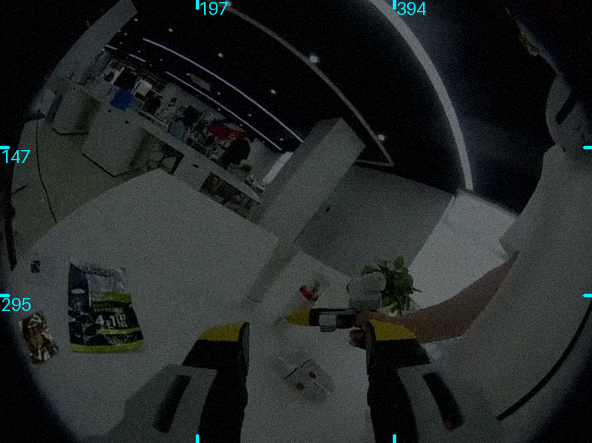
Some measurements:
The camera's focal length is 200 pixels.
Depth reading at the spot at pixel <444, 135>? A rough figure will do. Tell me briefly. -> Roughly 6 ft.
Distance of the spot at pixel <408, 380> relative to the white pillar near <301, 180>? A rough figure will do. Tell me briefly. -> About 10 ft, straight-line.
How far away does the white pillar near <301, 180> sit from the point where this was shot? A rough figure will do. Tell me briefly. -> About 9 ft.
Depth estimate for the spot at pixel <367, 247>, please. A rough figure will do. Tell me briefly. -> 10 ft from the camera.
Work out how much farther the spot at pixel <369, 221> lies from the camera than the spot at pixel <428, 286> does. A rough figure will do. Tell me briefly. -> I'd say 4 ft.
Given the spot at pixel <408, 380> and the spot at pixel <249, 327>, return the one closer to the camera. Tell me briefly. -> The spot at pixel <408, 380>, it seems.
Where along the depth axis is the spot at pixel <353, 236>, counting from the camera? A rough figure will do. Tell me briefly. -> Looks like 11 ft.
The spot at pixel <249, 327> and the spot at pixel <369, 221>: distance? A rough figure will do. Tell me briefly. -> roughly 10 ft
